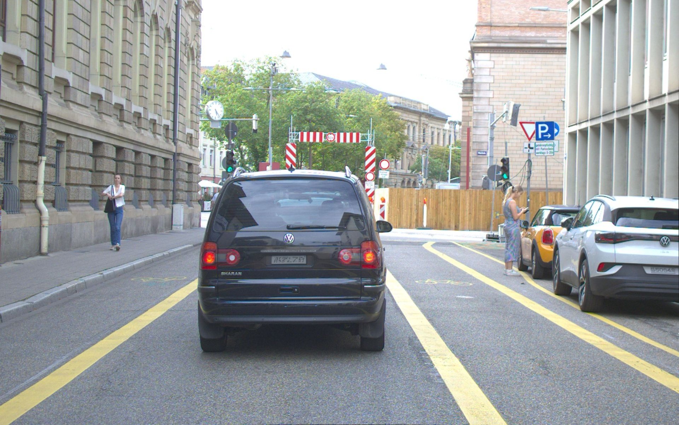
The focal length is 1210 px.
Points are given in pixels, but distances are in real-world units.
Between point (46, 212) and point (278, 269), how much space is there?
1530 cm

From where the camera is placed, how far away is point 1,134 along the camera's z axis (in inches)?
852

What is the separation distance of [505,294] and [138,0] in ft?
67.0

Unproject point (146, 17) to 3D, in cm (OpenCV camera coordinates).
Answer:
(-616, -609, 3909)

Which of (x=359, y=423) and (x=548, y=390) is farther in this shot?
(x=548, y=390)

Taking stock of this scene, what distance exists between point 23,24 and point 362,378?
1648 cm

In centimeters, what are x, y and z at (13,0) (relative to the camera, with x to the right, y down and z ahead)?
(-641, -410, 2404)

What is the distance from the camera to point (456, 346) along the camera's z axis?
12324mm

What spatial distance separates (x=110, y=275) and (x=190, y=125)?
2651cm

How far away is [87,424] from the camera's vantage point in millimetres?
8034

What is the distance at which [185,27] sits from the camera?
152ft

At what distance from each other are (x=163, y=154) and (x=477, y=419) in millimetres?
35007

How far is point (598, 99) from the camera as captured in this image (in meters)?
42.2

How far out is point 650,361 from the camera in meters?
11.7

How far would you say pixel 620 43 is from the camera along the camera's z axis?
3829 cm

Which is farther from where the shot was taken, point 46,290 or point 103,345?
point 46,290

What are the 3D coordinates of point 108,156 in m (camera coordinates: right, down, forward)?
(-6.17, -1.39, 32.60)

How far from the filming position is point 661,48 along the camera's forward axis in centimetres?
3244

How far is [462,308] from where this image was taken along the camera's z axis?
1637cm

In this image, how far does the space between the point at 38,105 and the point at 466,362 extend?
1502 cm

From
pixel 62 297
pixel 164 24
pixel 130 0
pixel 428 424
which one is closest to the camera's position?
pixel 428 424

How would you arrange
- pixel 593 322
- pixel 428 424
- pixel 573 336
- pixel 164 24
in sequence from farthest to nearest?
pixel 164 24, pixel 593 322, pixel 573 336, pixel 428 424

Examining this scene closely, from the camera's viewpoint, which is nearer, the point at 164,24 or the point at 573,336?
the point at 573,336
